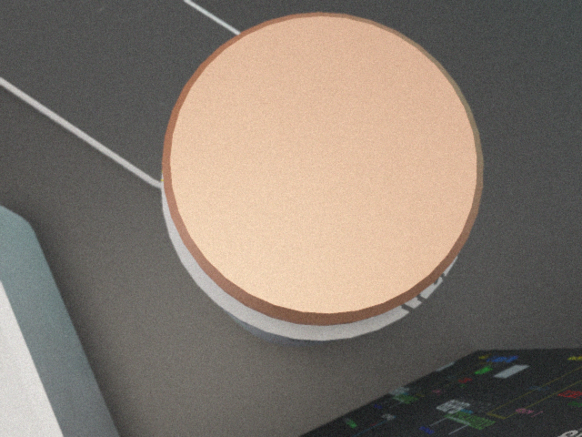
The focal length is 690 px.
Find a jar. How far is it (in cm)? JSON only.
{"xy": [320, 177], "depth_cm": 14.4}
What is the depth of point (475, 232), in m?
0.30
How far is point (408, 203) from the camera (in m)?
0.14
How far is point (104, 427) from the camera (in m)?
0.26
